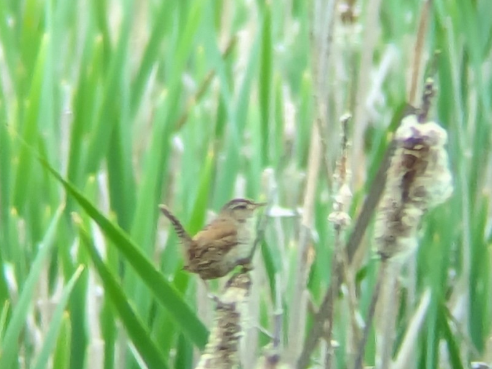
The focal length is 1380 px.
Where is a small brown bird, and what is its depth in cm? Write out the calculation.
Location: (219, 240)
Opposite edges: (184, 262), (265, 203)
Size in pixels = sqrt((265 - 184)**2 + (262 - 203)**2) = 100 px
True size ~ 8.5 cm
Depth = focal length * true size / size in pixels = 1380 * 8.5 / 100 = 117.3 cm
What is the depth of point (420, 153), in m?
1.153
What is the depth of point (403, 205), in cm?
116.3
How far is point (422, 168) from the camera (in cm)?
115.7
